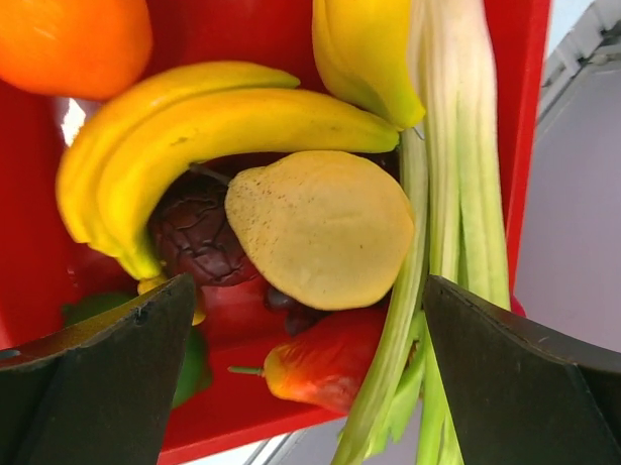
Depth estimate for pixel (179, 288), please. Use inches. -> 5.2 inches
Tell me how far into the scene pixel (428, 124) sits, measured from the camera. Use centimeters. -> 20.6 centimeters
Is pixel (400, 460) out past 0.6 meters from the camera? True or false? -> false
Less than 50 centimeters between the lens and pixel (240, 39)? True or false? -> true
